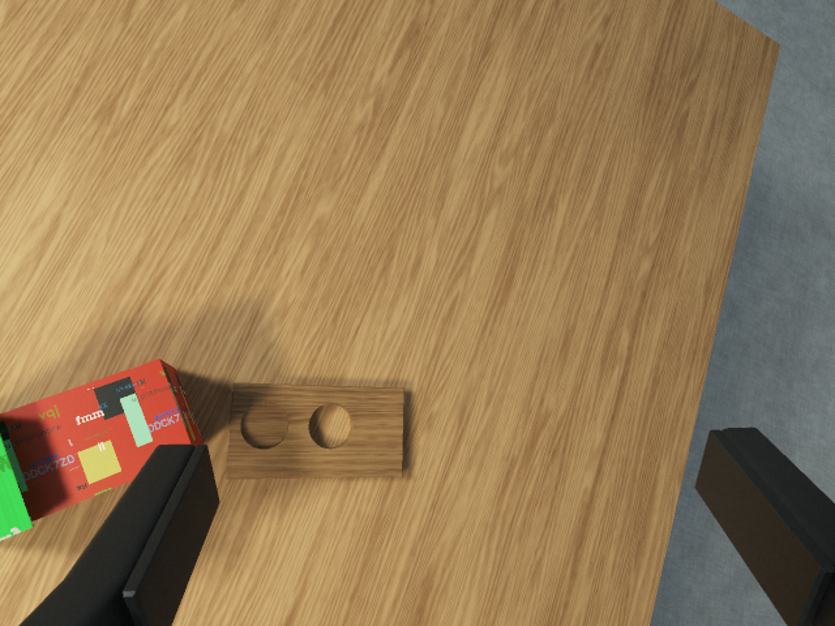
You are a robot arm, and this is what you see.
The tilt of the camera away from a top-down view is 20 degrees.
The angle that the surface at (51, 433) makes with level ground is 0 degrees.
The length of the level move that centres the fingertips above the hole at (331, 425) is 0.9 inches.
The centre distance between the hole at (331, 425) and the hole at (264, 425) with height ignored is 1.8 inches.
